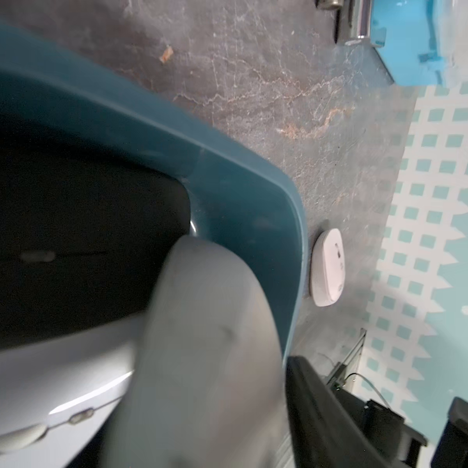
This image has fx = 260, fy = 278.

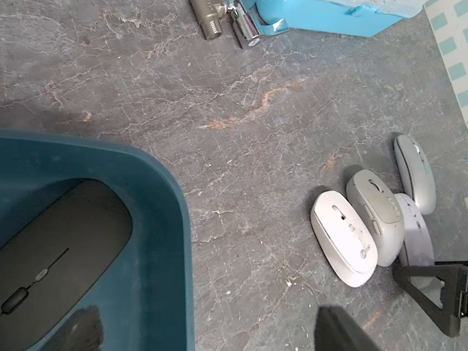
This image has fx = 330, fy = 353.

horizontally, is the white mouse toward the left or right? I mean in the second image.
right
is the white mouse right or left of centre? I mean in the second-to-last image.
right
